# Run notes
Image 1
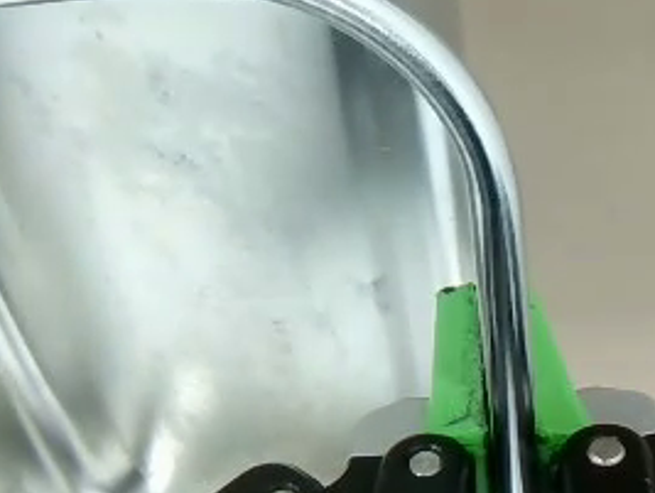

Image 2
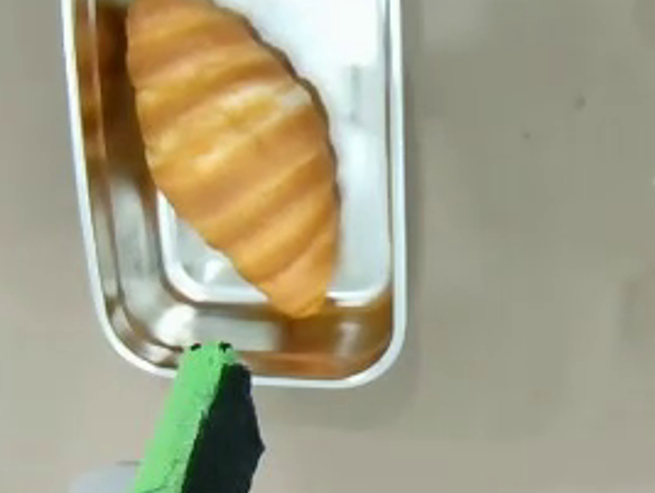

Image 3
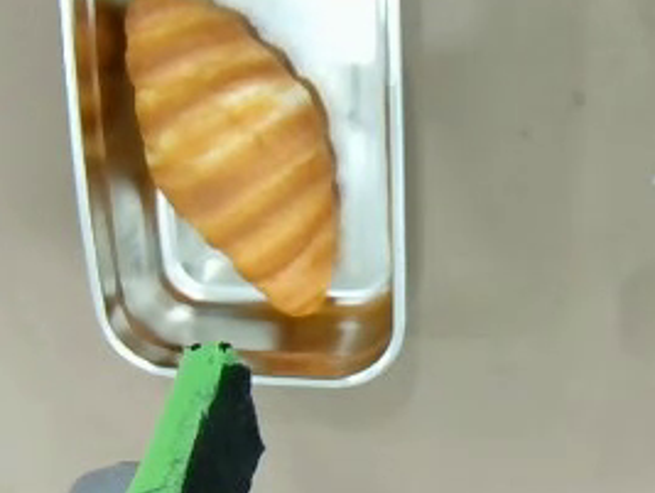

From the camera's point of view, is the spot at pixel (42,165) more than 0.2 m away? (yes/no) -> Yes.
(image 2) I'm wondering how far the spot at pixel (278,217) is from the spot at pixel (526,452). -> Roughly 0.167 m.
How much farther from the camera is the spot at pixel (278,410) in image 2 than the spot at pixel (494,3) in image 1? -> 0.104 m.
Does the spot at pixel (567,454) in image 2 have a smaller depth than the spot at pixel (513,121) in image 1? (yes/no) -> No.
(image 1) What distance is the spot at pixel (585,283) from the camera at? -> Roughly 0.381 m.
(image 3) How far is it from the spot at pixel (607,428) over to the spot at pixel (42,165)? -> Roughly 0.289 m.
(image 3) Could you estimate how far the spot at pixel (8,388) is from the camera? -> Roughly 0.462 m.
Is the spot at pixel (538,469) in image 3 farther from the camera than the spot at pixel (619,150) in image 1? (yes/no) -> Yes.
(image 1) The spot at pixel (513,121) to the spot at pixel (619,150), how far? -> Roughly 0.045 m.
